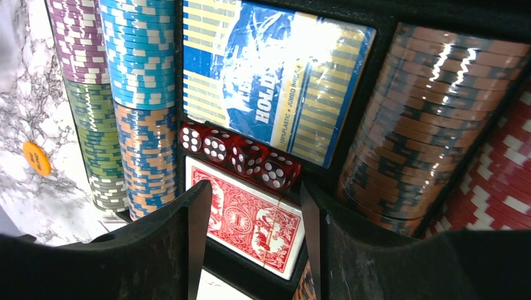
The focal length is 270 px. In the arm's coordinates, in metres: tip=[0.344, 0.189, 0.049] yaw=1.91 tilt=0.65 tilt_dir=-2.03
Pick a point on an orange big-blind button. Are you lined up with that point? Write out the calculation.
Orange big-blind button: pixel (34, 154)
Going straight down, the gripper lands at: (263, 180)
Error right in the image ~ -0.350 m
Error up in the image ~ -0.065 m, ignoring height (the point only appears above the landing spot because of the viewpoint)
Image right, in the arm's axes = (cos(yaw), sin(yaw)) = (cos(1.91), sin(1.91)) = (-0.333, 0.943)
Image up, in the arm's axes = (-sin(yaw), cos(yaw)) = (-0.943, -0.333)
Move = error right * image right + error up * image up = -0.350 * (-0.333, 0.943) + (-0.065) * (-0.943, -0.333) = (0.178, -0.308) m
Target = tip + move = (0.344, 0.189) + (0.178, -0.308) = (0.522, -0.119) m
Distance to move = sqrt(0.178**2 + (-0.308)**2) = 0.356 m
Lined up (within 0.02 m)? 0.356 >= 0.02, so no
